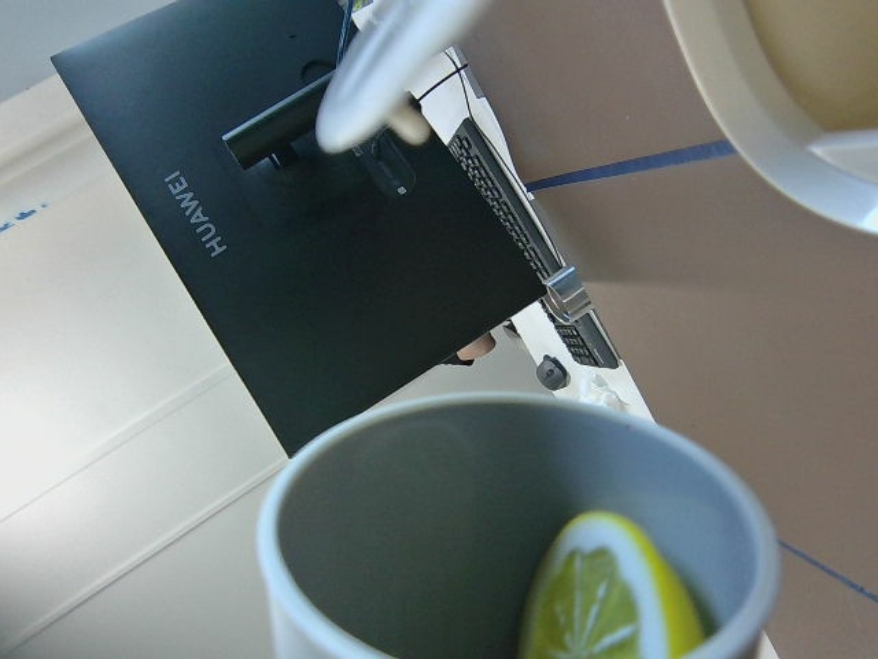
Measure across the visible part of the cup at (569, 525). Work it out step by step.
Real size ≈ 9.8 cm
Edge pixels: (258, 525), (771, 525)
Apparent size = 771 - 258 = 513 px
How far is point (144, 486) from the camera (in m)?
2.412
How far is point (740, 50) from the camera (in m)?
0.156
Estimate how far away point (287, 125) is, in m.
0.613
